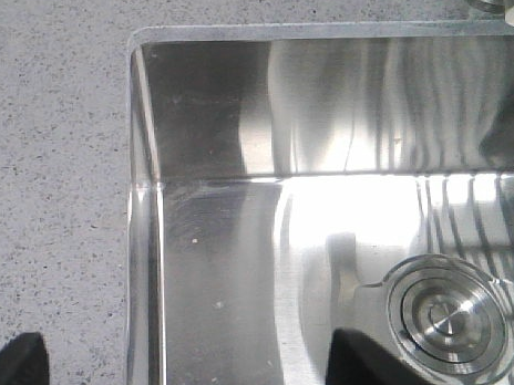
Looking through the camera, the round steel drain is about 21.0 inches away.
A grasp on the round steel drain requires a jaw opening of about 4.3 inches.
